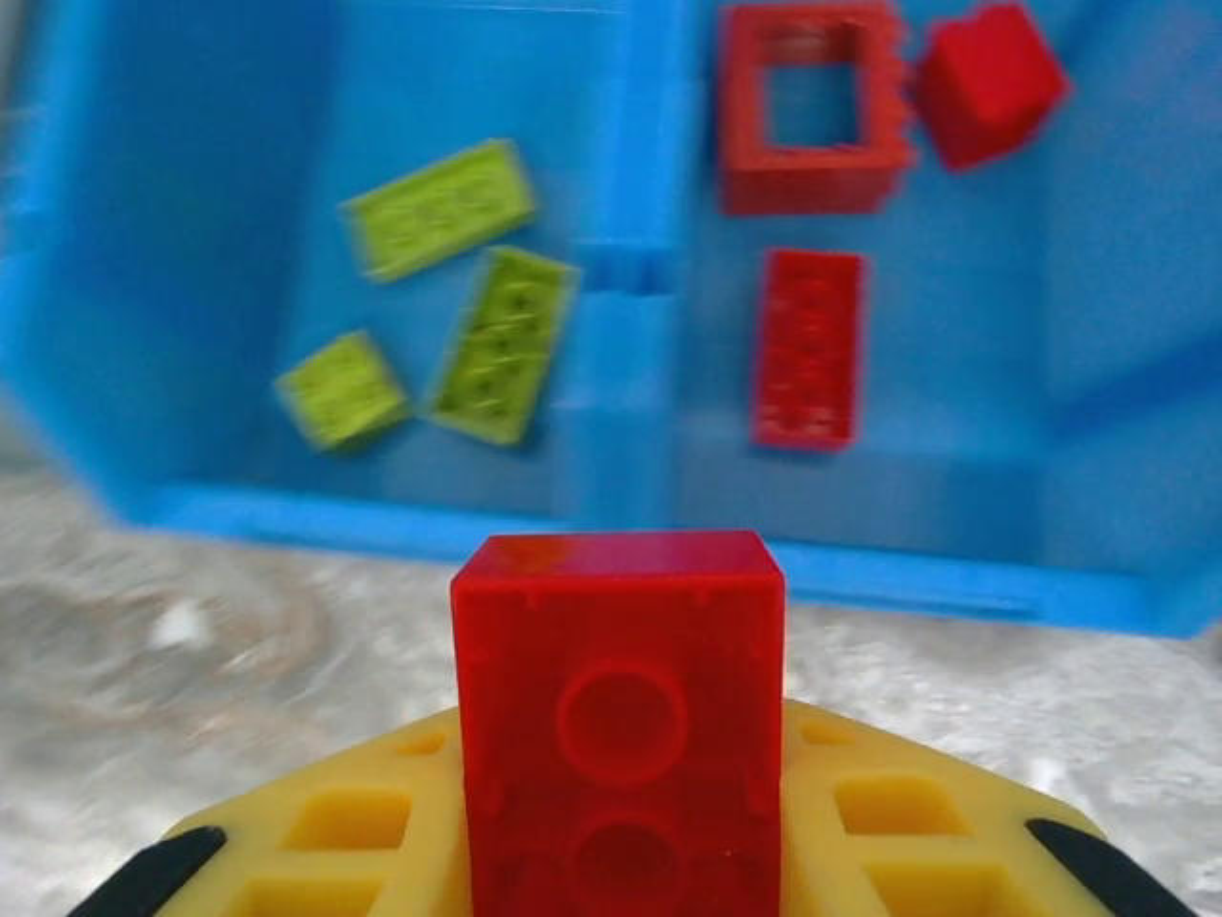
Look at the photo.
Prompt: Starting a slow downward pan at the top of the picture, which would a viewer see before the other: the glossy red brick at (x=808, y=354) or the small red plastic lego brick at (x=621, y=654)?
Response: the glossy red brick

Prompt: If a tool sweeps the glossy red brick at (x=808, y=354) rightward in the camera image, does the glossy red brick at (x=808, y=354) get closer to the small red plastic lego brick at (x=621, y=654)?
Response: no

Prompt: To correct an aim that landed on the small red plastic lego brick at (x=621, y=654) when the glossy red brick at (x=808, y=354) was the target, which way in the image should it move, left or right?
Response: right

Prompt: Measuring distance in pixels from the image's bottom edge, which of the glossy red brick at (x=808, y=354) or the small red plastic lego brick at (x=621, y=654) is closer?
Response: the small red plastic lego brick

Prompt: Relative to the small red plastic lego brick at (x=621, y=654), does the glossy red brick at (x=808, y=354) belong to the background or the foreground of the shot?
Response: the background

